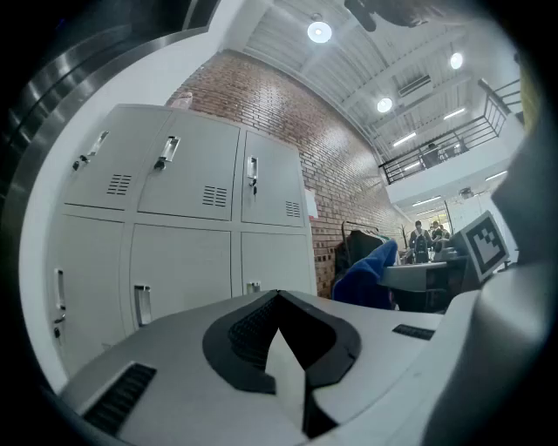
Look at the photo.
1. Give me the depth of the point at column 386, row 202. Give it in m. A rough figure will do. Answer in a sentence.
The estimated depth of the point at column 386, row 202 from the camera is 3.11 metres.
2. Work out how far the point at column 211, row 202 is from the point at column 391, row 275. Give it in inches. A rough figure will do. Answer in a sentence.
Going straight from the point at column 211, row 202 to the point at column 391, row 275 covers 16 inches.
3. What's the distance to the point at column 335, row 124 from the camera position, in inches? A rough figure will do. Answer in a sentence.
The z-distance from the camera to the point at column 335, row 124 is 97 inches.
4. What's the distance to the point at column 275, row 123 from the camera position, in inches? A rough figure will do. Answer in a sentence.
Measured from the camera, the point at column 275, row 123 is 50 inches away.
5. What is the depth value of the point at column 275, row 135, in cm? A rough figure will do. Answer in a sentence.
In camera coordinates, the point at column 275, row 135 has a depth of 121 centimetres.
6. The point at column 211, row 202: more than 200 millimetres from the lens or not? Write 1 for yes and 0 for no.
1
